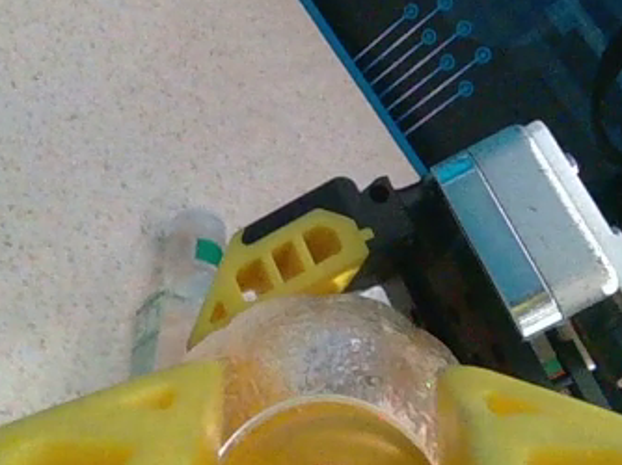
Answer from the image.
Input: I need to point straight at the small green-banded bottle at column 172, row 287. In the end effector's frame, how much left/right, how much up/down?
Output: 96 millimeters to the left, 211 millimeters down.
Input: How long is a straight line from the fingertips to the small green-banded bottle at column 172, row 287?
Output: About 367 millimeters.
